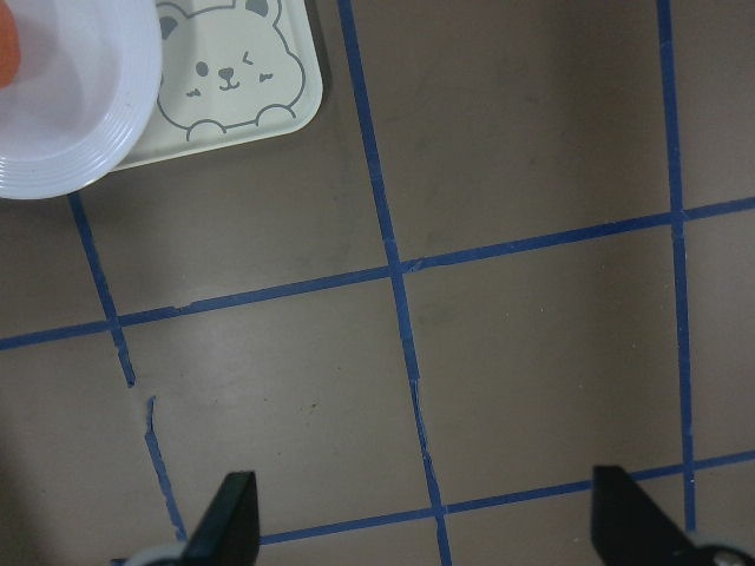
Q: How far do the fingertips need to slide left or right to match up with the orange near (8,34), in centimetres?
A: Around 28.5 cm to the left.
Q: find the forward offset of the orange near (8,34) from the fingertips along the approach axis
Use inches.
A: Still 10.3 in.
